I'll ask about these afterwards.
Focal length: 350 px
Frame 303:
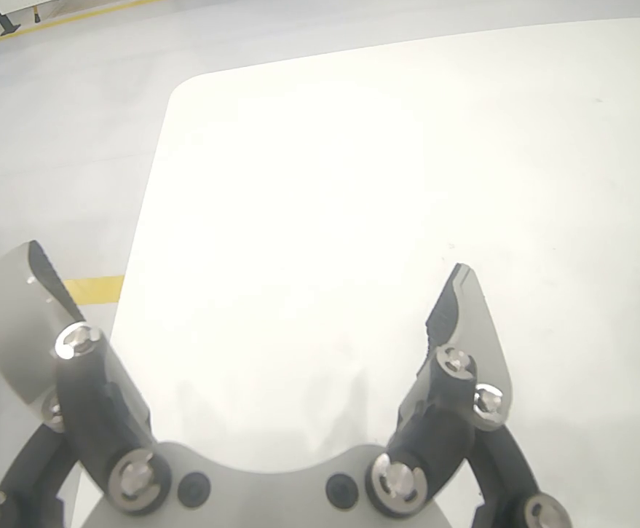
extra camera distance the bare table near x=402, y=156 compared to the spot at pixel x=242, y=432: 13.5 cm
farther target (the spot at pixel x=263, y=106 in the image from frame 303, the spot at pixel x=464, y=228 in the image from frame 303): The spot at pixel x=263, y=106 in the image from frame 303
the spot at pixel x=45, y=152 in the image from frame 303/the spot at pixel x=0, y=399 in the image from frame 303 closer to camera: The spot at pixel x=0, y=399 in the image from frame 303
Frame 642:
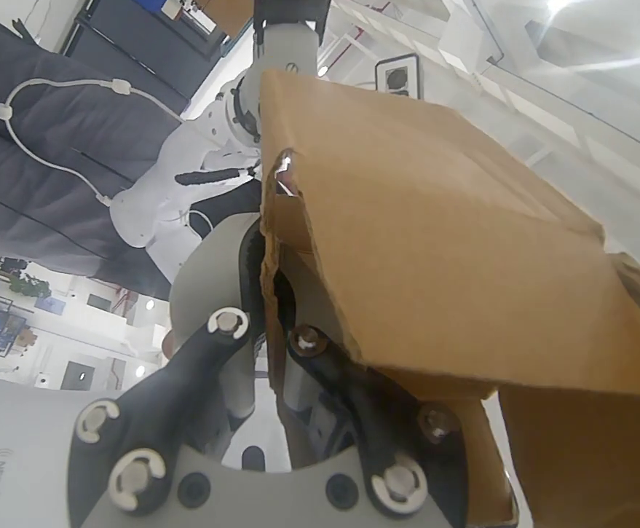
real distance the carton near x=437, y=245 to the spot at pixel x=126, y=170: 78.5 cm
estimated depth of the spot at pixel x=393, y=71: 27.7 cm
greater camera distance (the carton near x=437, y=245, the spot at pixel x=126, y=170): The spot at pixel x=126, y=170
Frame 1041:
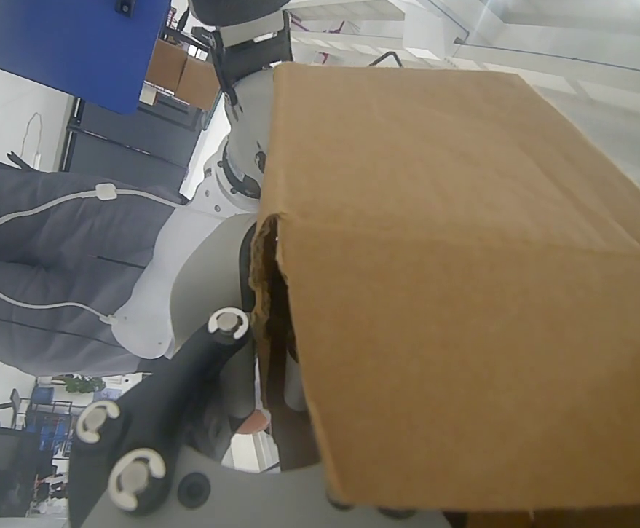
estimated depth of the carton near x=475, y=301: 7.7 cm
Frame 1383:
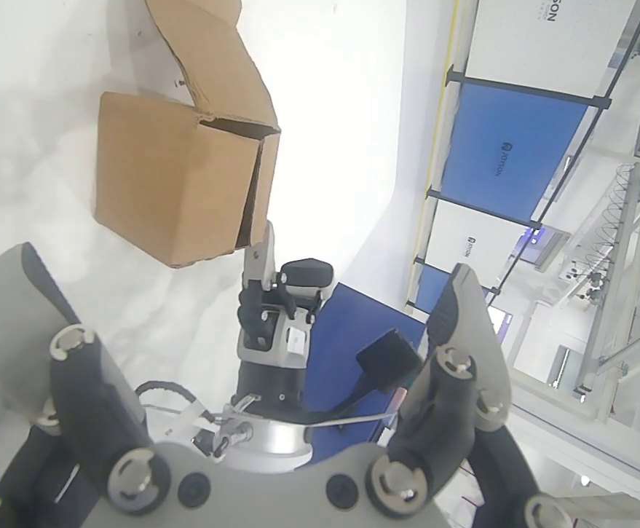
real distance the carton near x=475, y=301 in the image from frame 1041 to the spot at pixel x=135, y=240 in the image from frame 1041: 78.4 cm
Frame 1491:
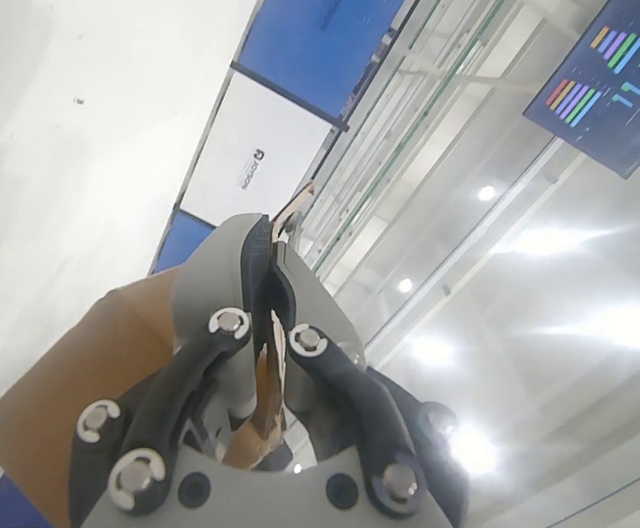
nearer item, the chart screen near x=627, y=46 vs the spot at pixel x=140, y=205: The spot at pixel x=140, y=205
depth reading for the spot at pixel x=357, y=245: 617.6 cm
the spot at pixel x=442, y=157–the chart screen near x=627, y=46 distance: 288.2 cm
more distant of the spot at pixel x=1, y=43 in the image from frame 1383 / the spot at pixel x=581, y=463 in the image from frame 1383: The spot at pixel x=581, y=463 in the image from frame 1383
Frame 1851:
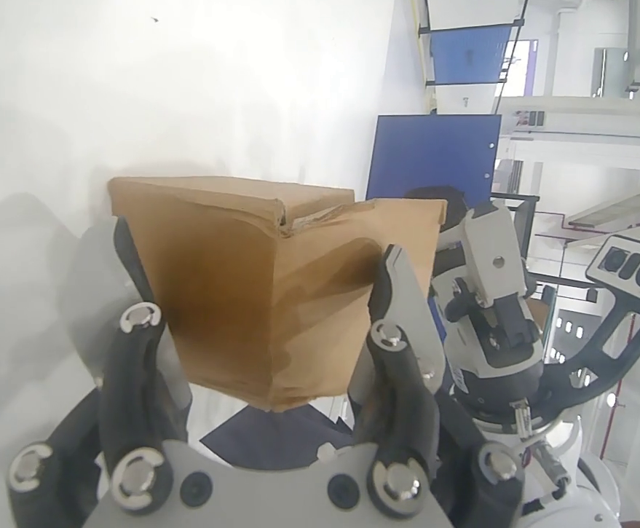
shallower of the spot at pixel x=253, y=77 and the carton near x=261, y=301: The carton near x=261, y=301
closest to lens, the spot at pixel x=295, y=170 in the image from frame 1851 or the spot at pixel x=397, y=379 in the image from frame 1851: The spot at pixel x=397, y=379 in the image from frame 1851
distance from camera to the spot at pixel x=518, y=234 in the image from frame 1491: 418.3 cm
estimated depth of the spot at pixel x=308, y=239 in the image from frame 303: 33.0 cm
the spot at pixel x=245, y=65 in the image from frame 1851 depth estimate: 20.6 cm
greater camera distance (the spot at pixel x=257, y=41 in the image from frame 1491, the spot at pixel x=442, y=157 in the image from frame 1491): The spot at pixel x=442, y=157 in the image from frame 1491
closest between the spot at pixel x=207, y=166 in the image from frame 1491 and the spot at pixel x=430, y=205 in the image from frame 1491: The spot at pixel x=207, y=166 in the image from frame 1491
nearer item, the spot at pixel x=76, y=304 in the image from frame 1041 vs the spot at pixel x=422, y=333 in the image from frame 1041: The spot at pixel x=422, y=333 in the image from frame 1041
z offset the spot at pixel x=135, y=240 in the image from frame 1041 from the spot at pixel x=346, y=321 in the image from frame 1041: 65.3 cm
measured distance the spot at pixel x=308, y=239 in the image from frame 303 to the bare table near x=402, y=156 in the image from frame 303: 14.3 cm
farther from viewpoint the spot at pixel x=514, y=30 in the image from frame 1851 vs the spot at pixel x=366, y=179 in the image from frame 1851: The spot at pixel x=514, y=30 in the image from frame 1851
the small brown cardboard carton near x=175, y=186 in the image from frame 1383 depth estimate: 16.7 cm
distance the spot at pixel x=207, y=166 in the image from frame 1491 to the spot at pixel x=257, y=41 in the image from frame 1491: 114.2 cm
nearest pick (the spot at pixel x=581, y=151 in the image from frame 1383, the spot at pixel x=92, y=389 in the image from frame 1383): The spot at pixel x=92, y=389 in the image from frame 1383
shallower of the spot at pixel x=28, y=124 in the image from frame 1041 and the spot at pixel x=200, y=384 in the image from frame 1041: The spot at pixel x=200, y=384 in the image from frame 1041
